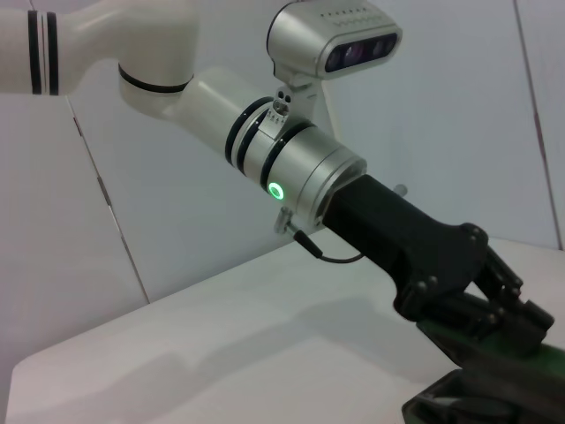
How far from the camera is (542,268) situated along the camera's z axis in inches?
21.82

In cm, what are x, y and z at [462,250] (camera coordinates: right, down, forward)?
(10.9, 2.3, 33.7)

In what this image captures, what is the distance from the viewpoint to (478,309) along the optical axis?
32.5 centimetres

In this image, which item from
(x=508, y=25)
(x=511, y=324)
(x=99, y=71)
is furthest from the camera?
(x=99, y=71)

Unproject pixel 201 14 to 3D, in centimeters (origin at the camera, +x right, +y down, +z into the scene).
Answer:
(-13.0, -29.7, 80.4)

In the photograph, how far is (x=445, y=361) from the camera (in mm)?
459

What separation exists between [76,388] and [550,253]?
532mm

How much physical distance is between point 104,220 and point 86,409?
309mm

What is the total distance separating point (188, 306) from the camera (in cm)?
72.8

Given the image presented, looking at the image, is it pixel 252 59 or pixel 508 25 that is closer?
pixel 508 25

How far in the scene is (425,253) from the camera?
33.3 cm

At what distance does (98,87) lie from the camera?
0.758 meters

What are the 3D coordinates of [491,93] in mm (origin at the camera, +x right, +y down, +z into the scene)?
(218, -129, 579)

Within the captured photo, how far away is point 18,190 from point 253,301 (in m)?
0.354

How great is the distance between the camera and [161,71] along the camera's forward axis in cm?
38.5

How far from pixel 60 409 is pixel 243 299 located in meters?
0.243

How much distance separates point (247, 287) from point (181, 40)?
0.427 m

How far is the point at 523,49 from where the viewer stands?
527 mm

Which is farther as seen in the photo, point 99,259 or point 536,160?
point 99,259

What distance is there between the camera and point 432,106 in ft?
2.182

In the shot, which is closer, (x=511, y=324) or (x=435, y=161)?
(x=511, y=324)

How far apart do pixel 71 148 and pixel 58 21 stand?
1.421 feet

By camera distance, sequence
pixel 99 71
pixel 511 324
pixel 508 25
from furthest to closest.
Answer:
pixel 99 71 > pixel 508 25 > pixel 511 324
